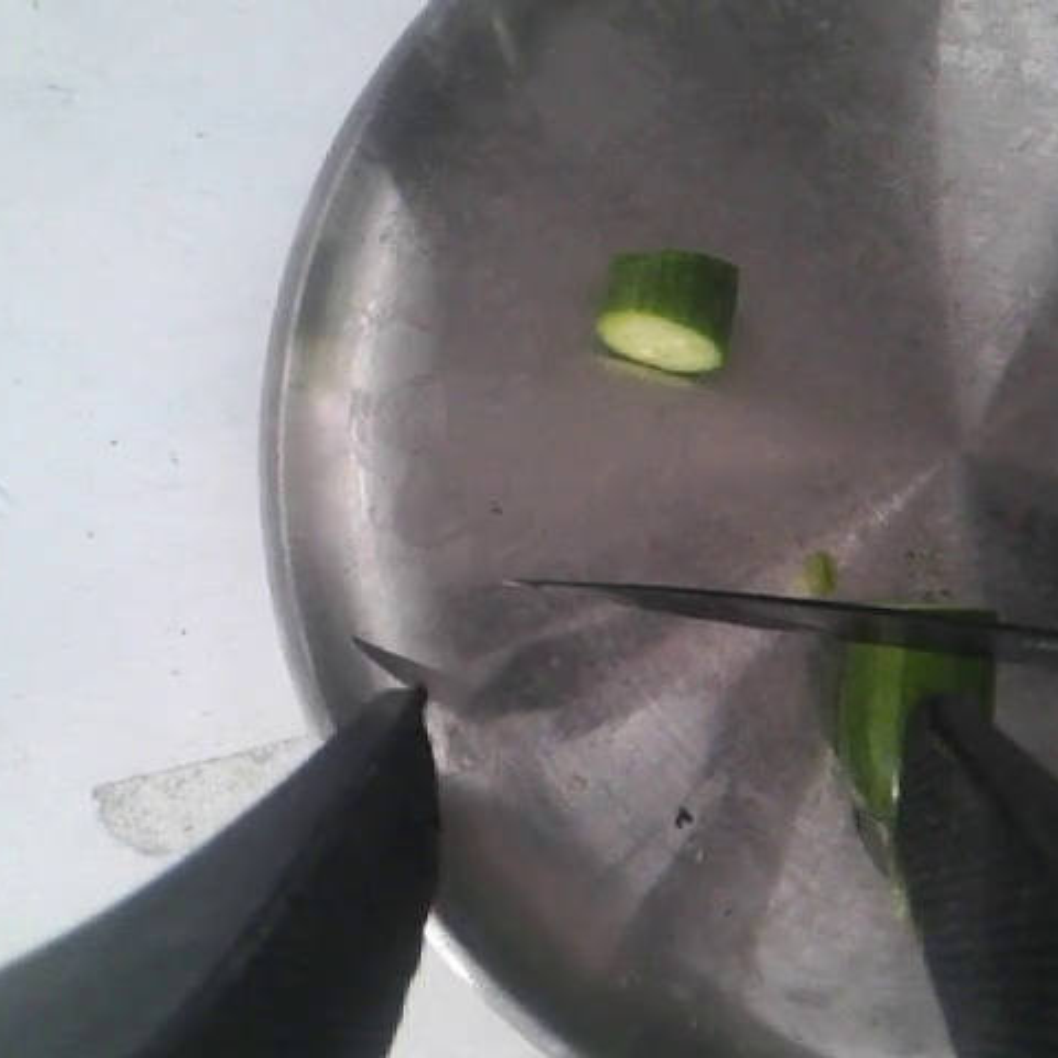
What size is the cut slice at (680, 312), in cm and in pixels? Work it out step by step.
Physical size ≈ 2.1 cm
Opposite edges: (603, 297), (732, 323)
Size in the image = √((732 - 603)² + (323 - 297)²) = 132 px
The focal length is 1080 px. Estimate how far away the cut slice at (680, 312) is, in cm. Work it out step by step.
Depth = focal length · physical size / size in the image = 1080 · 2.1 / 132 = 17.2 cm
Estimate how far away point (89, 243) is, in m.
0.216
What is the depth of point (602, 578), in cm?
19.0
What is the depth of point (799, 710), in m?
0.191
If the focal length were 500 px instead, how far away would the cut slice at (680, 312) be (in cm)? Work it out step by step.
Depth = focal length · physical size / size in the image = 500 · 2.1 / 132 = 8.0 cm
